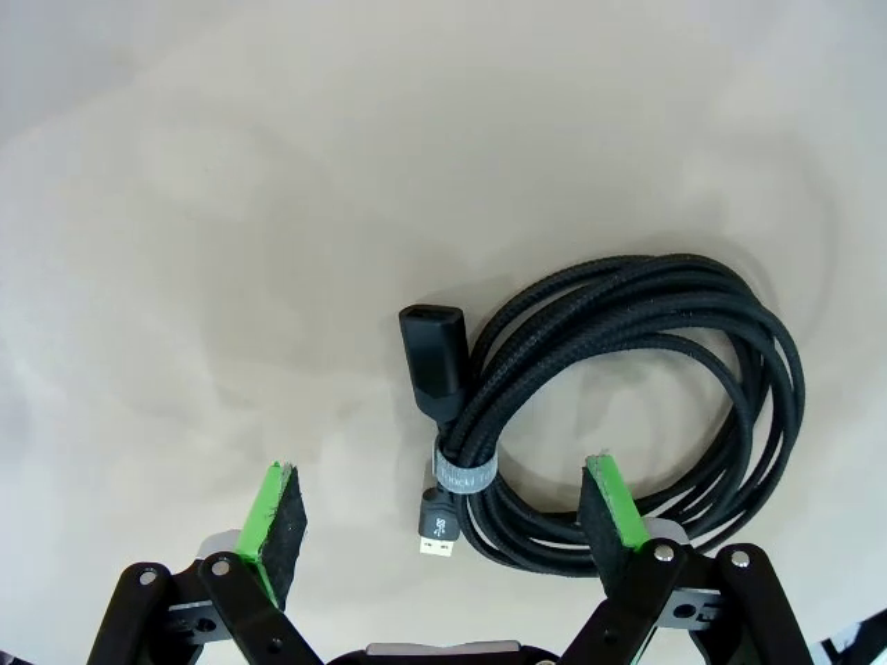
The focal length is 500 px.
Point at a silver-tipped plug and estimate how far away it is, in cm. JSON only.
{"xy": [437, 532], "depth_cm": 16.5}
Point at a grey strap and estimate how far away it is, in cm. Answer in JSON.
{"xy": [460, 473], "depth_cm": 14.2}
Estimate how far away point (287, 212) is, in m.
0.125
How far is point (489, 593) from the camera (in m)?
0.203
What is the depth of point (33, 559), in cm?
18.5
